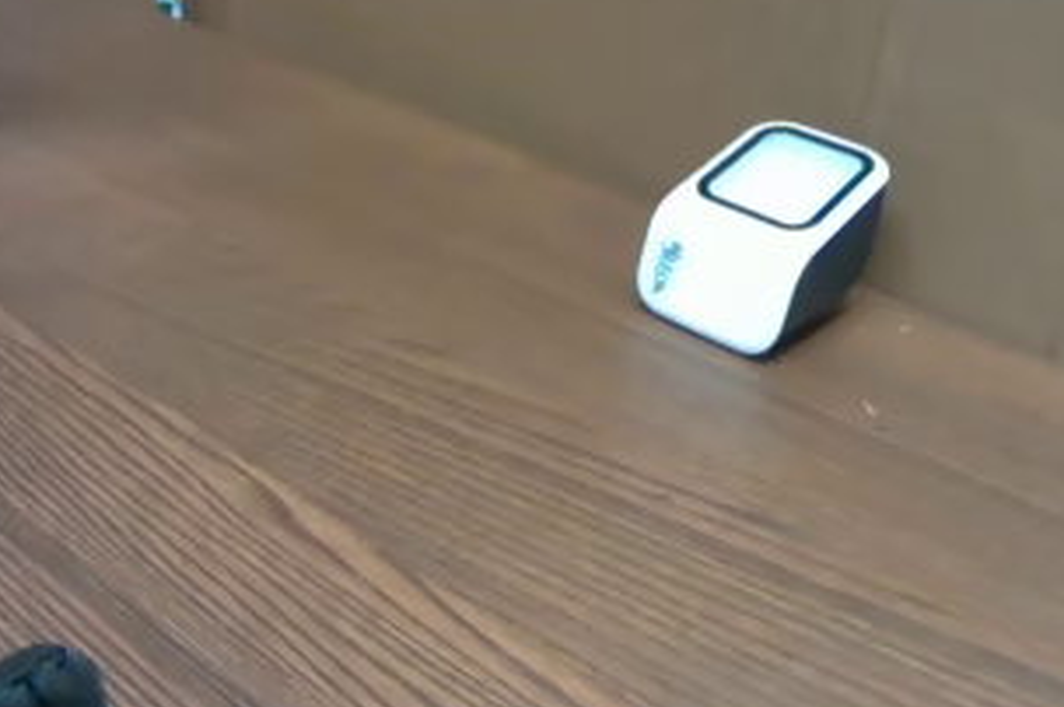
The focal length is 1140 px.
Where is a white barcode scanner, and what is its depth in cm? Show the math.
Position in the image: (761, 229)
Endpoints: (670, 194), (860, 275)
Size in pixels = √((860 − 670)² + (275 − 194)²) = 207 px
Actual size ≈ 11.3 cm
Depth = focal length × actual size / size in pixels = 1140 × 11.3 / 207 = 62.2 cm
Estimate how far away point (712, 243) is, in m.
0.571
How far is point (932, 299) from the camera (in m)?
0.672
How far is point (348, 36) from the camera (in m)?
0.934
